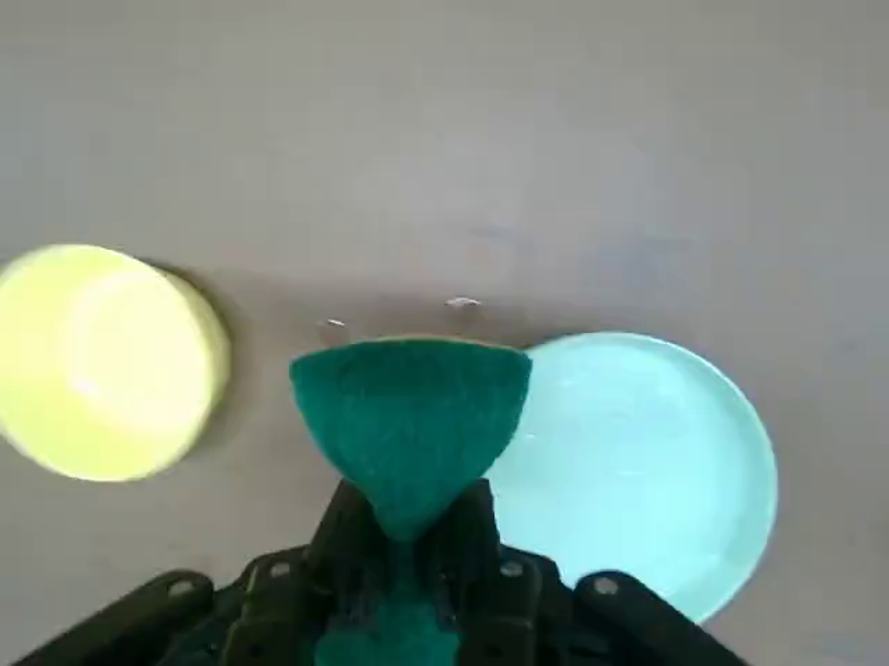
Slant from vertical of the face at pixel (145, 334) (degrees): 89
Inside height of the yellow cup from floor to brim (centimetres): 4
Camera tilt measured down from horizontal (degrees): 82
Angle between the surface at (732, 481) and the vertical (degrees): 67
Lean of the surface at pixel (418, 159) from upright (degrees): 90
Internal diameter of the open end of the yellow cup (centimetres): 11
